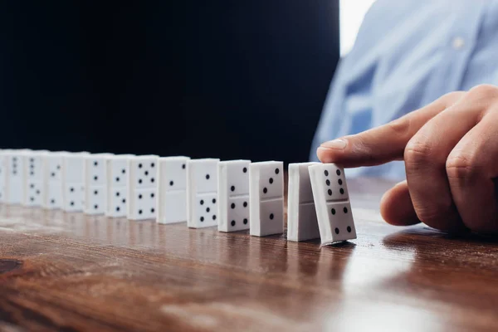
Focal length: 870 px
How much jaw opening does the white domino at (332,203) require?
0.019 m

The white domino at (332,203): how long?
0.043 m

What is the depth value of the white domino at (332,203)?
0.475 m

